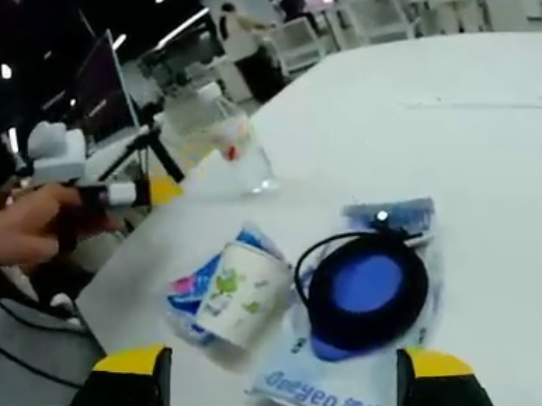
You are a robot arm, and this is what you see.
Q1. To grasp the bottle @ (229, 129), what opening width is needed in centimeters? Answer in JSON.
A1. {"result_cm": 5.8}

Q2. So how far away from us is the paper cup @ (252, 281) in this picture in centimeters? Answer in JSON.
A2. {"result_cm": 24.6}

